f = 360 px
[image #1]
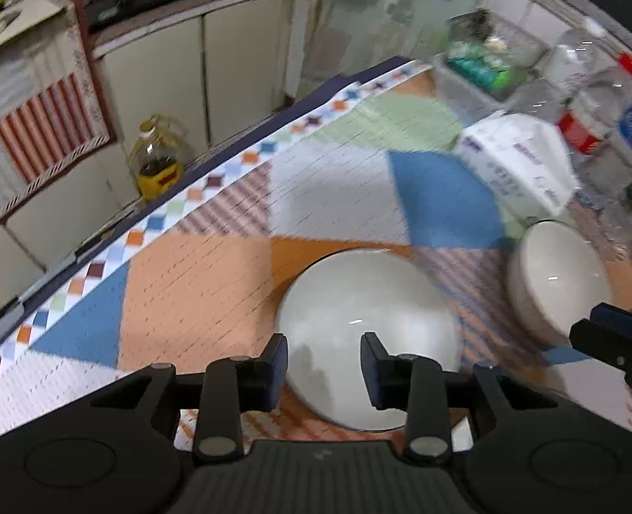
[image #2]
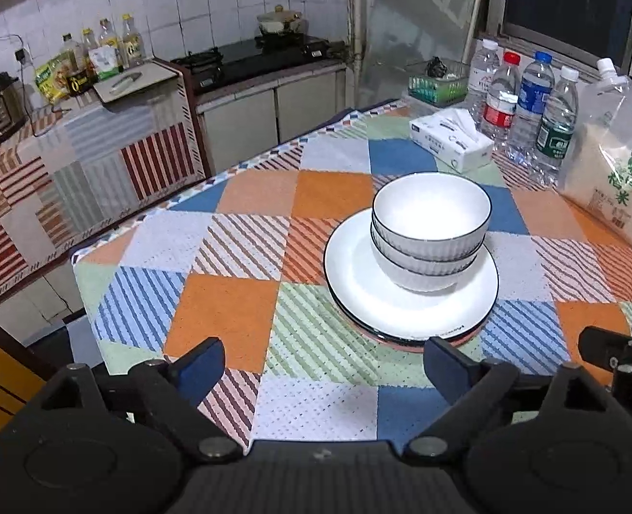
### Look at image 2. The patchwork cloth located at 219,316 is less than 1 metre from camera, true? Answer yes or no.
yes

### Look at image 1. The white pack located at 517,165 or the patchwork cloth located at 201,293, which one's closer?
the patchwork cloth

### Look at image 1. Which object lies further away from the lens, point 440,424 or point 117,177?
point 117,177

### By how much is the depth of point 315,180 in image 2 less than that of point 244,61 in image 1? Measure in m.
0.526 metres

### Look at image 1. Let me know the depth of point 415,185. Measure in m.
~0.353 metres

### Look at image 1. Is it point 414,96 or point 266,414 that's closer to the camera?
point 266,414

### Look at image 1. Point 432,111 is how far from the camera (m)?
~0.424 metres

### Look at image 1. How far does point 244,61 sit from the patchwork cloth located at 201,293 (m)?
~1.113 metres

